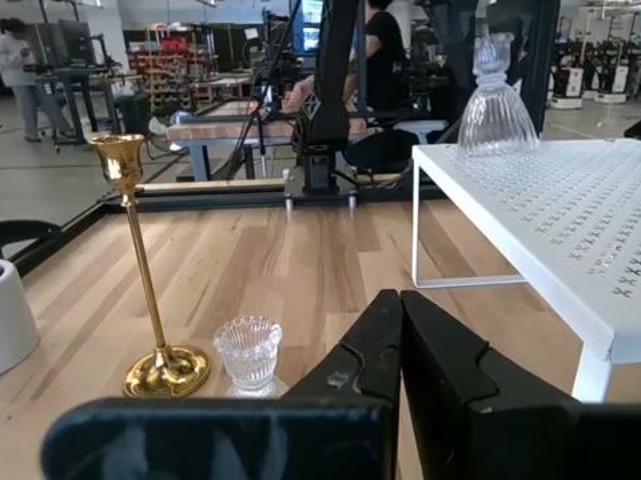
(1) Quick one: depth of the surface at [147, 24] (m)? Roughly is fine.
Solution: Maybe 3.64 m.
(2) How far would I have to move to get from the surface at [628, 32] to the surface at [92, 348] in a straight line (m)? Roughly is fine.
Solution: They're about 4.29 m apart.
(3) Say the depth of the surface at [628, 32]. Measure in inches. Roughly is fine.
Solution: Somewhere near 128 in.
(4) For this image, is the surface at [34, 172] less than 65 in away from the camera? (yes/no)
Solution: No
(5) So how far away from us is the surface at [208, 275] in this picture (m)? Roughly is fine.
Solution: 0.55 m from the camera.
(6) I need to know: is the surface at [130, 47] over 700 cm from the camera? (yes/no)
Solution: No
